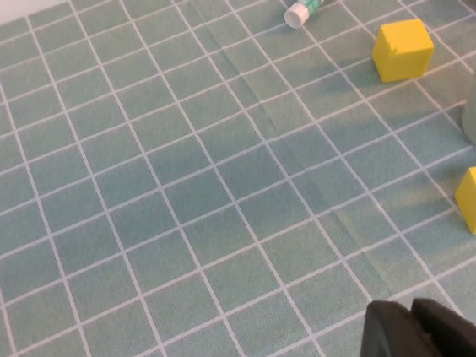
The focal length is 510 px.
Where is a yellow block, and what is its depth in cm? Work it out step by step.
Pixel: (403, 50)
Edges: (372, 56), (433, 44)
Size in pixels = sqrt((433 - 372)**2 + (56 - 44)**2) = 62 px
True size ~ 5.2 cm
Depth = focal length * true size / size in pixels = 510 * 5.2 / 62 = 42.8 cm
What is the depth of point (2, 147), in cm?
46.0
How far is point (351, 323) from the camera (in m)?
0.35
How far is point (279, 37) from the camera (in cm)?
49.1
